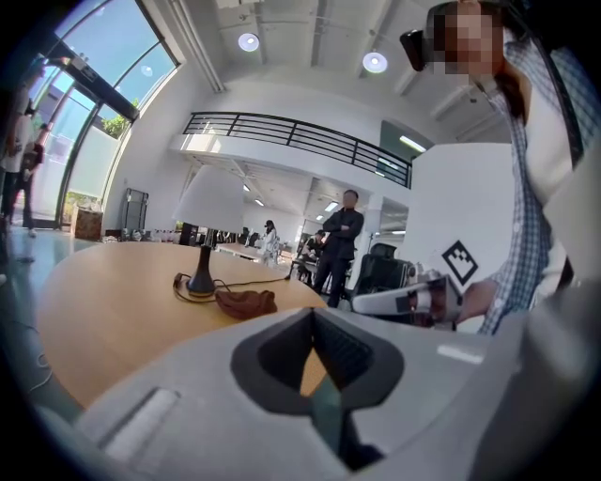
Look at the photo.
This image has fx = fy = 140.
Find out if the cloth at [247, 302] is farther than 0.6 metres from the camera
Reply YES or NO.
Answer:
NO
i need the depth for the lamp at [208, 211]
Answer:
0.29 metres
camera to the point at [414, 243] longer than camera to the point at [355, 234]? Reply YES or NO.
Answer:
YES
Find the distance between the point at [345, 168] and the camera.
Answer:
2.60 metres
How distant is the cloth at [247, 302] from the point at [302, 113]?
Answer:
3.89 metres
